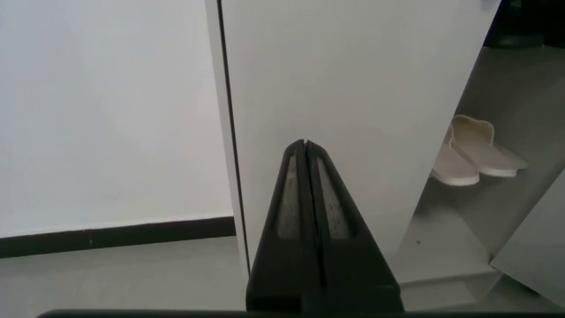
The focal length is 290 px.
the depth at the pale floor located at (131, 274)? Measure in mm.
roughly 676 millimetres
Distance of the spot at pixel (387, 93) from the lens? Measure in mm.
roughly 265 millimetres
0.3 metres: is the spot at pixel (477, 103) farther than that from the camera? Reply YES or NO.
YES
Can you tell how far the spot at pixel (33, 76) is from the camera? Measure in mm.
roughly 477 millimetres
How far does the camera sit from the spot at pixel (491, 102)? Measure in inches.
roughly 21.1 inches
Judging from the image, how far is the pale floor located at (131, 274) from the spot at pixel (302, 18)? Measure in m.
roughly 0.697 metres
